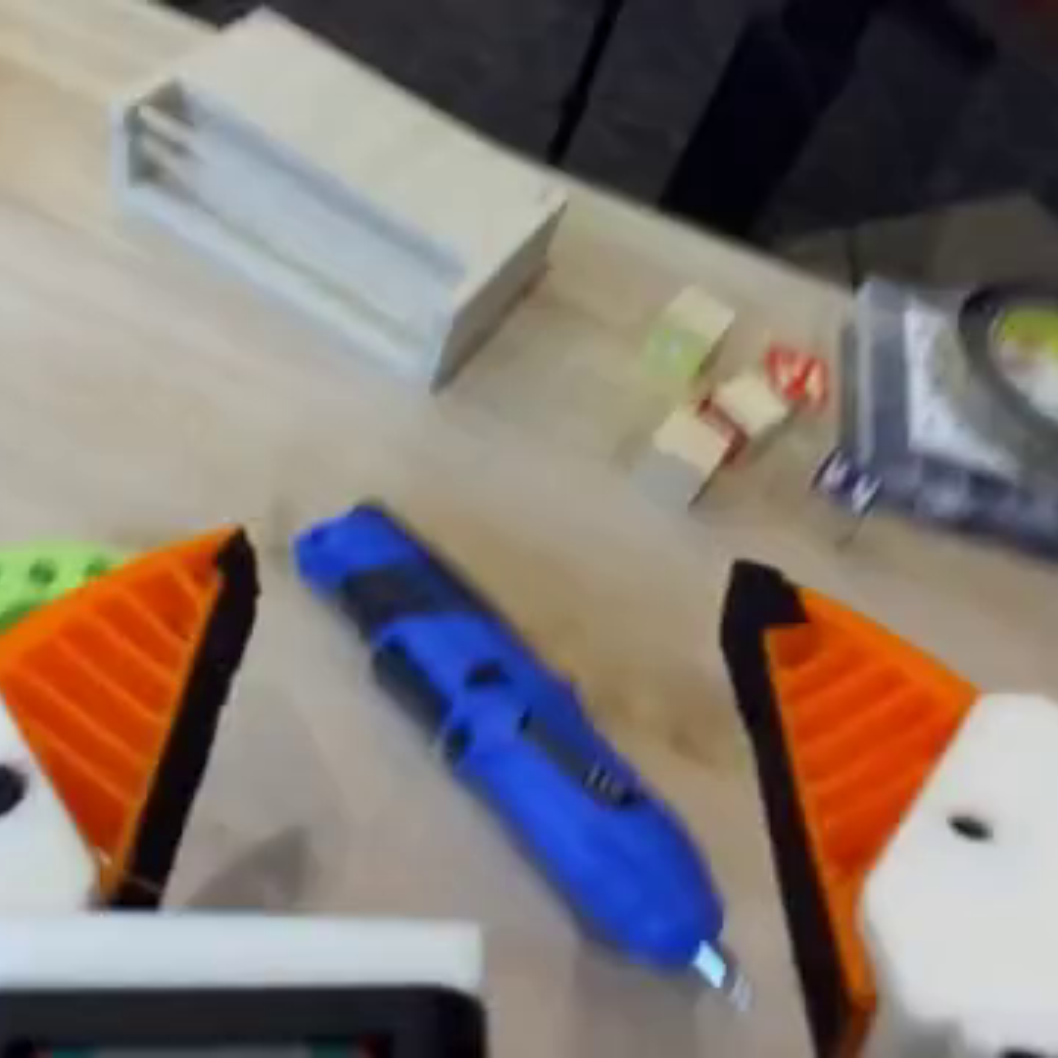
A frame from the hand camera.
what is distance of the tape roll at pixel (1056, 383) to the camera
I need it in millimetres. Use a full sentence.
From where the picture was taken, the tape roll at pixel (1056, 383) is about 545 mm away.

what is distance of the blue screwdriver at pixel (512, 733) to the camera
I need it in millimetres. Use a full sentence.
From where the picture was taken, the blue screwdriver at pixel (512, 733) is about 368 mm away.

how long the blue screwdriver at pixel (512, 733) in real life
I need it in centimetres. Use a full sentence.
In the real world, the longest dimension of the blue screwdriver at pixel (512, 733) is about 21.2 cm.

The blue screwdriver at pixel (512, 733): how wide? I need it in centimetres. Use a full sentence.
The estimated width of the blue screwdriver at pixel (512, 733) is 4.9 cm.

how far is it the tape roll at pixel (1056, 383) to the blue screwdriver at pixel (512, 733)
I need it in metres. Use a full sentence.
The actual distance between the tape roll at pixel (1056, 383) and the blue screwdriver at pixel (512, 733) is close to 0.363 m.

